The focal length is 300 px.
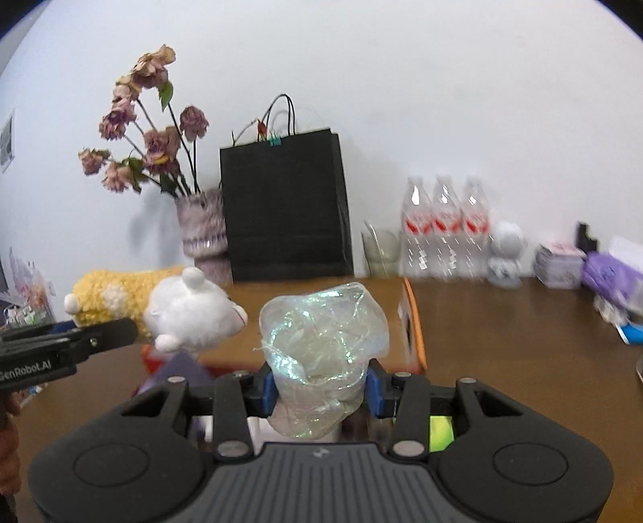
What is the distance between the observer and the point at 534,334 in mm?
380

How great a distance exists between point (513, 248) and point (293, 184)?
465 millimetres

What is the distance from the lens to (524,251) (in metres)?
0.581

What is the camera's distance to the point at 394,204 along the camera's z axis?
24.64 inches

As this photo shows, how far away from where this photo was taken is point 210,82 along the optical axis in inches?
23.20

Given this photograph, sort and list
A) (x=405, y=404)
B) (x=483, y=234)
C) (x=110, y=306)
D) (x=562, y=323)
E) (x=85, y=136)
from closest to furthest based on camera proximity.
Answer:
(x=405, y=404) → (x=110, y=306) → (x=562, y=323) → (x=483, y=234) → (x=85, y=136)

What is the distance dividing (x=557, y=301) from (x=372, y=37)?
0.677 meters

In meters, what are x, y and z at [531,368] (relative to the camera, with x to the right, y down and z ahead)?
(0.275, 0.103, 0.314)

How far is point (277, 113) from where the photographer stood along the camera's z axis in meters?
0.597

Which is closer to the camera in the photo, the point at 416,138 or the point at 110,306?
the point at 110,306

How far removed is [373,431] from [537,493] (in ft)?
0.841

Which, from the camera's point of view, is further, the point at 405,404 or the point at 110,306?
the point at 110,306

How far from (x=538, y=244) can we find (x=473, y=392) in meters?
0.685

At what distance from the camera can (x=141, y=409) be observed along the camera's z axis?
0.069 m

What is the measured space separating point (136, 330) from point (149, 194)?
80.0 cm

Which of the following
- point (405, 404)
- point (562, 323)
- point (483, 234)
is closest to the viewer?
point (405, 404)

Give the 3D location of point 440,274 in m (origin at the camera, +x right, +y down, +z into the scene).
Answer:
(0.261, -0.034, 0.626)

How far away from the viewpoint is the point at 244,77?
22.47 inches

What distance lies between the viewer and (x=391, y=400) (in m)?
0.091

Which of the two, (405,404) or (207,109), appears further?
(207,109)

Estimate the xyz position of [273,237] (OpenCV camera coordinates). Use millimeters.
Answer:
(-98, -106, 600)

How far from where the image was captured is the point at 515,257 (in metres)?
0.536

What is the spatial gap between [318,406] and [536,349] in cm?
39.2
